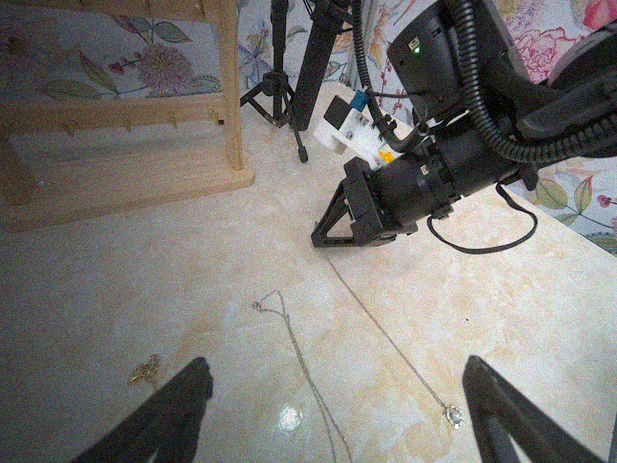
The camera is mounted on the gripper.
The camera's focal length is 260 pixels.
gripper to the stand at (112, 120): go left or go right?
left
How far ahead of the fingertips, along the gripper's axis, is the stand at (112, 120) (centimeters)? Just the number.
20.8
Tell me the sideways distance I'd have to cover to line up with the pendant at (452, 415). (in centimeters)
right: 9.2
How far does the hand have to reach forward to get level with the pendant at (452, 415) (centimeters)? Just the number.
6.1
